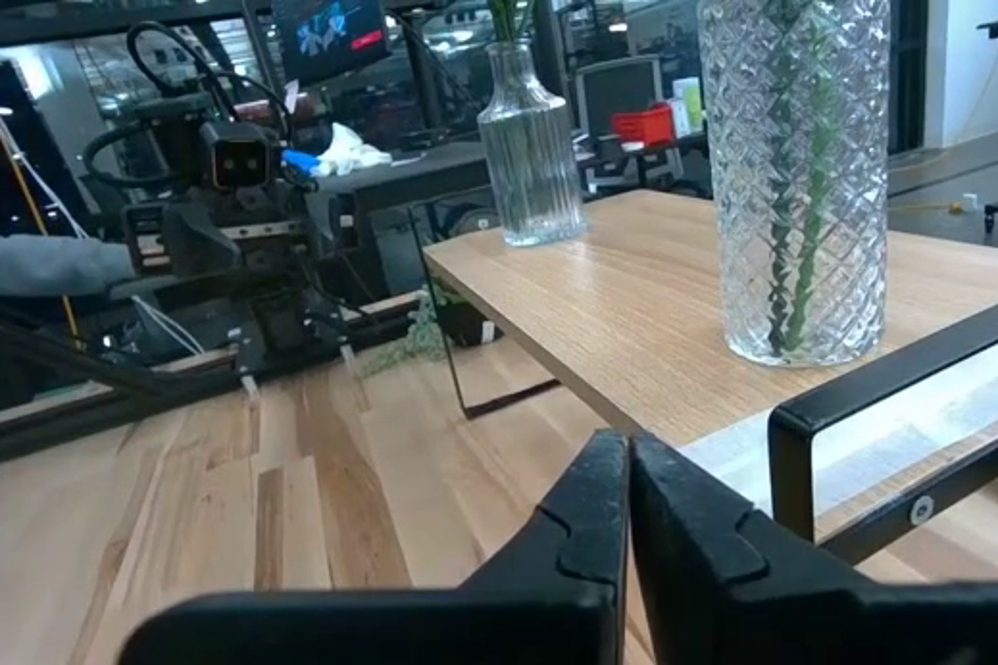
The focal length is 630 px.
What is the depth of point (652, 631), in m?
0.086
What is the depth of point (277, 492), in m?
0.474
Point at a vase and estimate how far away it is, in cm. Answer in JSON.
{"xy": [791, 50], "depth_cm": 17.1}
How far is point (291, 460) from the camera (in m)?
0.518
